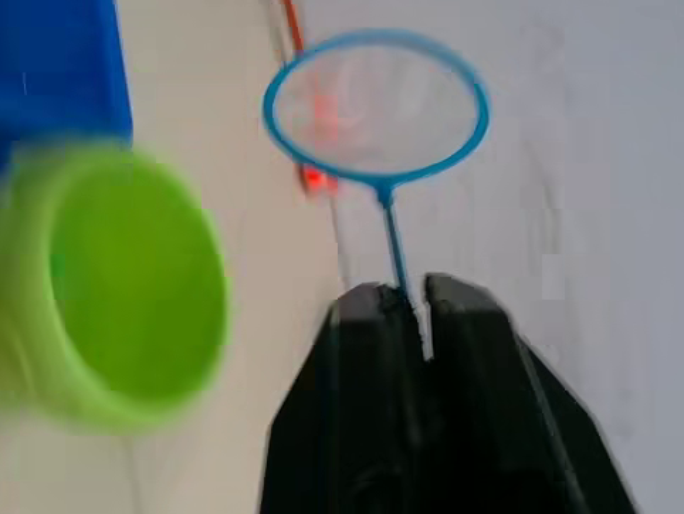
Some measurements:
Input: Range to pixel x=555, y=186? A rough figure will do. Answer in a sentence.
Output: Along the camera's viewing axis, pixel x=555, y=186 is 68 centimeters out.
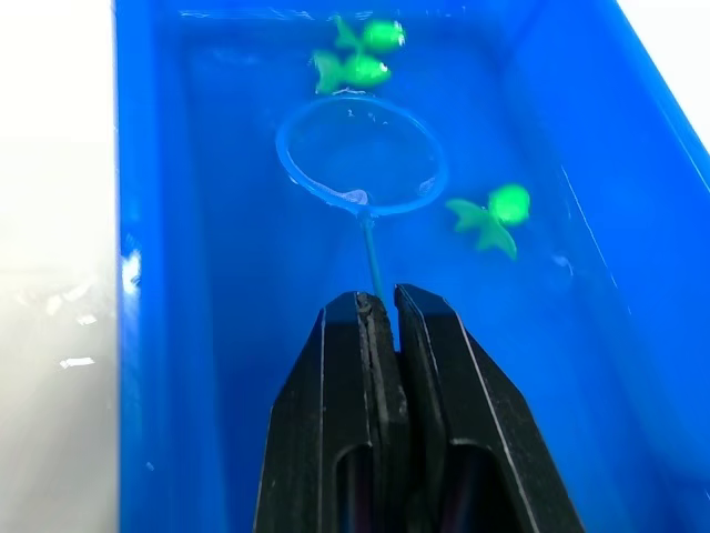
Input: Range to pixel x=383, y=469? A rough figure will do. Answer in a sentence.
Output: Along the camera's viewing axis, pixel x=383, y=469 is 6 centimeters out.
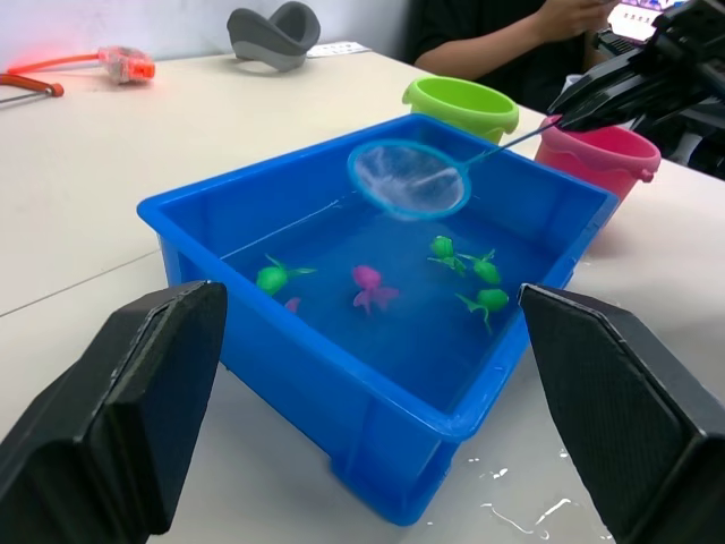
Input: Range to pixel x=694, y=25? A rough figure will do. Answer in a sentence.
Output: Along the camera's viewing axis, pixel x=694, y=25 is 27 centimeters out.
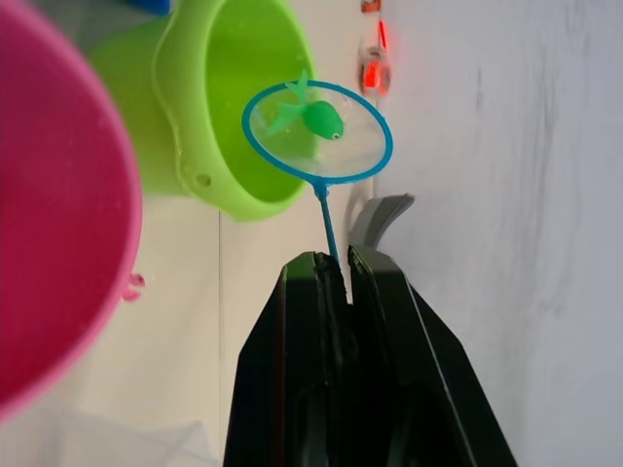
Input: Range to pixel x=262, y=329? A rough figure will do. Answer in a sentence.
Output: Along the camera's viewing axis, pixel x=262, y=329 is 7 centimeters out.
